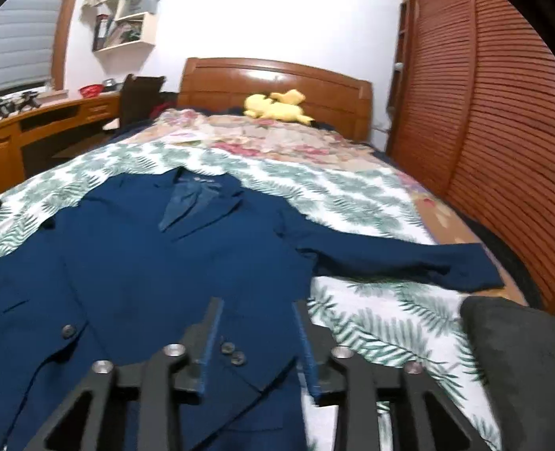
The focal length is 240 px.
1. So how far away from us is the surface at [408, 145] in this picture? Use cm. Round it. Reply in plain English.
It's roughly 123 cm from the lens.
2. From where this photo was taken, how far away is the surface at [446, 212]? Use cm. Round it. Reply in plain English.
Close to 56 cm.
3. So how far away from us is the surface at [376, 190] in this picture? Use cm. Round it. Reply in plain English.
Its depth is about 68 cm.
